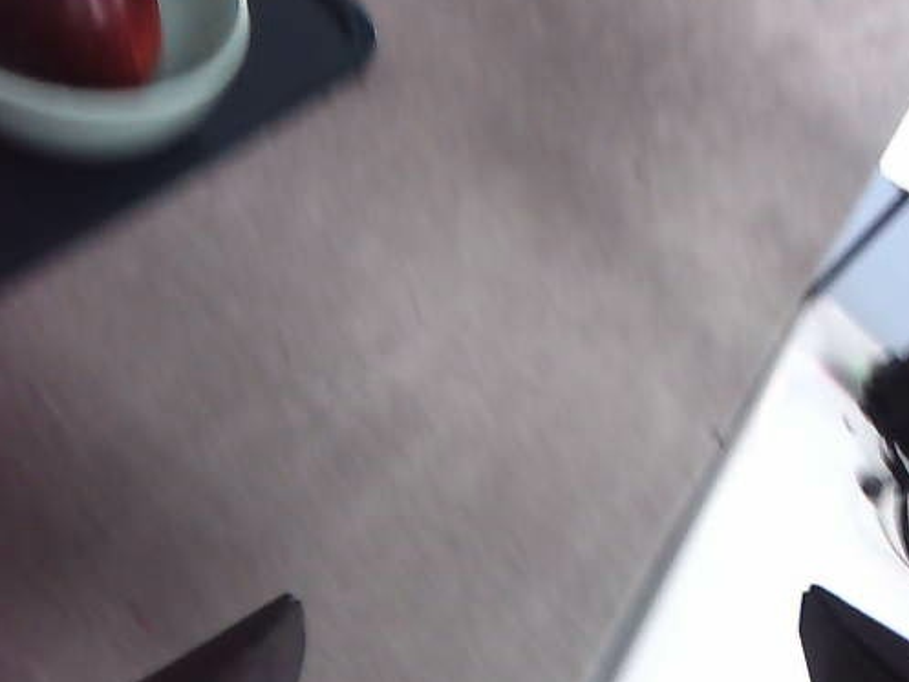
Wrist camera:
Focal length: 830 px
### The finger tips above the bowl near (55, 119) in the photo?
no

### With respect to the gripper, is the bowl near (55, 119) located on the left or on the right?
left

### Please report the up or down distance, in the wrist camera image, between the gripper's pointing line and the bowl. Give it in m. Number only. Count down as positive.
-0.066

